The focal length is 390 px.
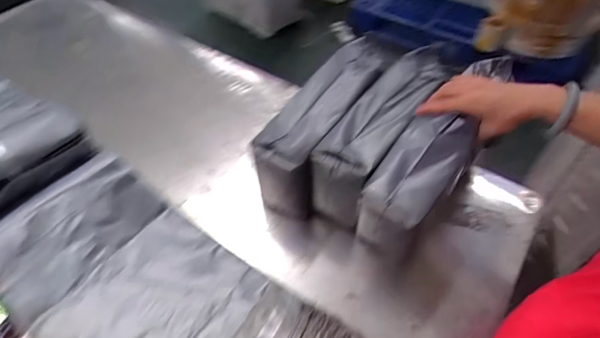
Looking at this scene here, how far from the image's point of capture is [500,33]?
244.4 centimetres

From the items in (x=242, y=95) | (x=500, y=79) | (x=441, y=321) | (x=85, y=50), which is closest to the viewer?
(x=441, y=321)

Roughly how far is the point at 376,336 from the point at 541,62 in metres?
2.517

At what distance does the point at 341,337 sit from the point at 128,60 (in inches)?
34.81

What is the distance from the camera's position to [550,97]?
0.501 meters

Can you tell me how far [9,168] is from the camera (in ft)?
1.900

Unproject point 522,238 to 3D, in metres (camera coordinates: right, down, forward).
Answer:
(0.356, 0.112, 0.624)

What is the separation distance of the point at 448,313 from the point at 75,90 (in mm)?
1042

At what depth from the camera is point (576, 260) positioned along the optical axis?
0.746 meters

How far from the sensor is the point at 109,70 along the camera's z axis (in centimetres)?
103.5

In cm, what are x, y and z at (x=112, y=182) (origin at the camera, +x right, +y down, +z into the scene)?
(-29.4, 2.1, 61.0)

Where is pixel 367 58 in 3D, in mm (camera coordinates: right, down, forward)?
(124, -205, 723)

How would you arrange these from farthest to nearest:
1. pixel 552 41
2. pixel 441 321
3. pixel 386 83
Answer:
pixel 552 41 → pixel 386 83 → pixel 441 321

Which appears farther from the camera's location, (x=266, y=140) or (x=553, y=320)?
(x=266, y=140)

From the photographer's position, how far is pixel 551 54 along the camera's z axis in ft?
7.999

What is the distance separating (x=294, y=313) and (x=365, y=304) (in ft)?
0.379

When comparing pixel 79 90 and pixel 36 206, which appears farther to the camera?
pixel 79 90

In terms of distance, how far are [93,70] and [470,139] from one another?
94.9 cm

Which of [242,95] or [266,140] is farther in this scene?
[242,95]

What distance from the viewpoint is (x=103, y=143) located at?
0.701 meters

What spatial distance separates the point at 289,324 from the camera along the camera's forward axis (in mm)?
491

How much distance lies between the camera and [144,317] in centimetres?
51.2

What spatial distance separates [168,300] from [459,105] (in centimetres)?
48.4
